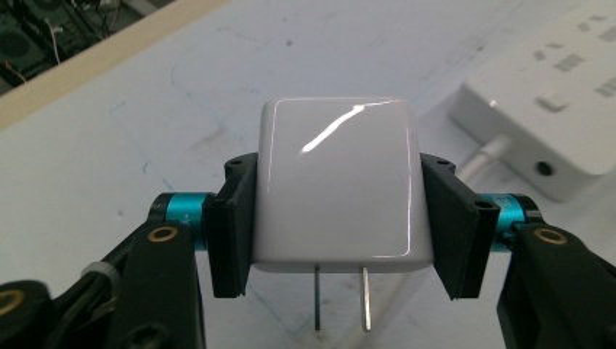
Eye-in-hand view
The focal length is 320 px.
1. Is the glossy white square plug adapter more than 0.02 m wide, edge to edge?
yep
